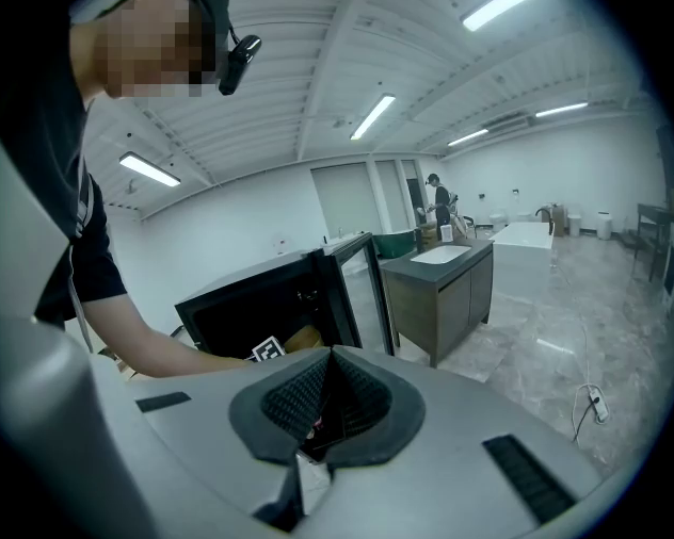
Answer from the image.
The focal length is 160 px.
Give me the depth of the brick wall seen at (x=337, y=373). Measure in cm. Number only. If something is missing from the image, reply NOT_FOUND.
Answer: NOT_FOUND
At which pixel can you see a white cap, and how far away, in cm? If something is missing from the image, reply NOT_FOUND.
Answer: NOT_FOUND
Ranking the spot at pixel (x=234, y=210) and the grey cabinet seen at (x=443, y=294) by distance from the camera, which comes out farther? If something is missing from the image, reply NOT_FOUND.
Answer: spot at pixel (x=234, y=210)
